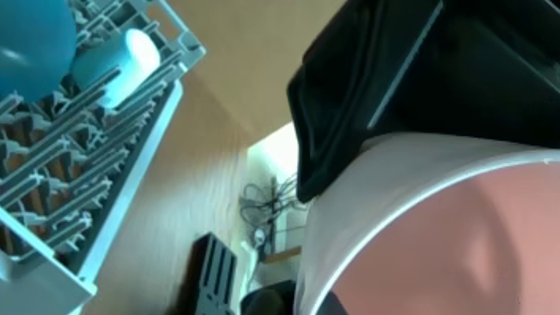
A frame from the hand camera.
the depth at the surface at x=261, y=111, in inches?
40 in.
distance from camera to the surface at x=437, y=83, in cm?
17 cm.
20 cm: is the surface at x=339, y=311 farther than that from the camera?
No.
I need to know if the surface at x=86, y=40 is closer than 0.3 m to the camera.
No.
